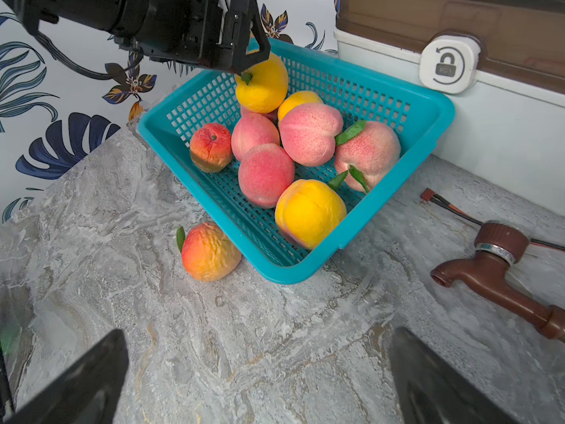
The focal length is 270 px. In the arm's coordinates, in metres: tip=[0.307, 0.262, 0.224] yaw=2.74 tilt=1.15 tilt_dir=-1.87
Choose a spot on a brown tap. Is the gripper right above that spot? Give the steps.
Brown tap: at (490, 273)
Spot straight below the gripper: (311, 394)
Offset right in the image: about 0.182 m
Offset up in the image: about 0.086 m
Image right, in the arm's axes = (cos(yaw), sin(yaw)) = (cos(2.74), sin(2.74)) = (-0.920, 0.391)
Image up, in the arm's axes = (-sin(yaw), cos(yaw)) = (-0.391, -0.920)
Move = offset right * image right + offset up * image up = 0.182 * (-0.920, 0.391) + 0.086 * (-0.391, -0.920) = (-0.201, -0.008) m
Target = tip + move = (0.307, 0.262) + (-0.201, -0.008) = (0.106, 0.254) m
Distance to move = sqrt((-0.201)^2 + (-0.008)^2) = 0.201 m
Lined up (within 0.02 m)? 0.201 >= 0.02, so no
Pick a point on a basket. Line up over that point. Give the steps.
Basket: at (303, 273)
Spot straight below the gripper: (311, 394)
Offset right in the image: about 0.010 m, ignoring height (the point only appears left of the landing spot because of the viewpoint)
Offset up in the image: about 0.069 m
Image right, in the arm's axes = (cos(yaw), sin(yaw)) = (cos(2.74), sin(2.74)) = (-0.920, 0.391)
Image up, in the arm's axes = (-sin(yaw), cos(yaw)) = (-0.391, -0.920)
Move = offset right * image right + offset up * image up = 0.010 * (-0.920, 0.391) + 0.069 * (-0.391, -0.920) = (-0.036, -0.060) m
Target = tip + move = (0.307, 0.262) + (-0.036, -0.060) = (0.271, 0.202) m
Distance to move = sqrt((-0.036)^2 + (-0.060)^2) = 0.070 m
Lined up before the move (within 0.02 m)? 0.070 >= 0.02, so no
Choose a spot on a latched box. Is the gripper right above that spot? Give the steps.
Latched box: at (510, 144)
Spot straight below the gripper: (311, 394)
Offset right in the image: about 0.230 m
Offset up in the image: about 0.188 m
Image right, in the arm's axes = (cos(yaw), sin(yaw)) = (cos(2.74), sin(2.74)) = (-0.920, 0.391)
Image up, in the arm's axes = (-sin(yaw), cos(yaw)) = (-0.391, -0.920)
Move = offset right * image right + offset up * image up = 0.230 * (-0.920, 0.391) + 0.188 * (-0.391, -0.920) = (-0.285, -0.083) m
Target = tip + move = (0.307, 0.262) + (-0.285, -0.083) = (0.022, 0.179) m
Distance to move = sqrt((-0.285)^2 + (-0.083)^2) = 0.297 m
Lined up (within 0.02 m)? 0.297 >= 0.02, so no
